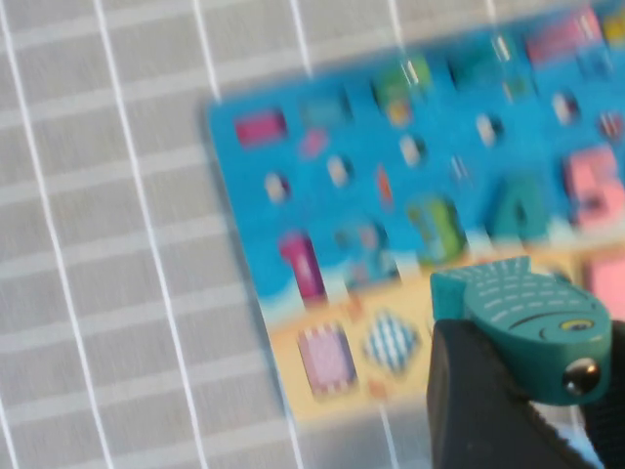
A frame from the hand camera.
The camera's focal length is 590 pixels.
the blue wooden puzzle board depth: 297 mm
